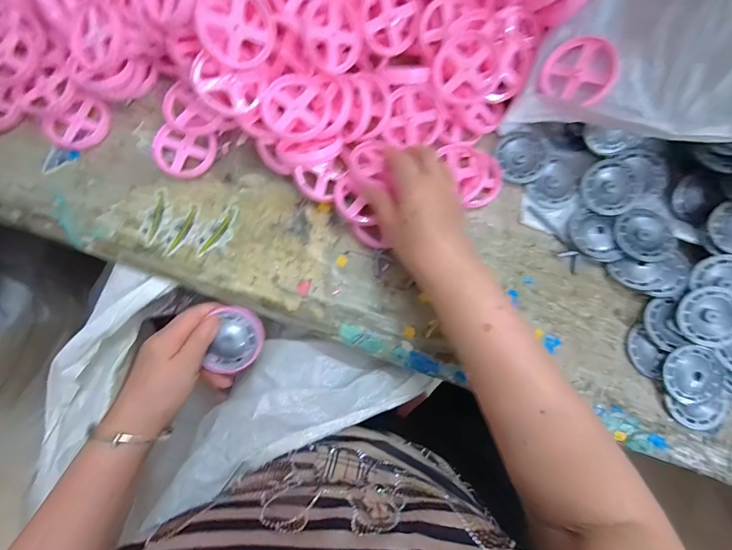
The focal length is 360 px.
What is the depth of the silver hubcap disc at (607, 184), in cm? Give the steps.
Endpoints: (579, 187), (643, 187)
True size ≈ 6.8 cm
Apparent size = 643 - 579 = 64 px
Distance = focal length * true size / apparent size = 360 * 6.8 / 64 = 38.2 cm
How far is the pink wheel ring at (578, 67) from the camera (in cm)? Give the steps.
Endpoints: (539, 72), (620, 71)
True size ≈ 7.8 cm
Apparent size = sqrt((620 - 539)^2 + (72 - 71)^2) = 81 px
Distance = focal length * true size / apparent size = 360 * 7.8 / 81 = 34.7 cm
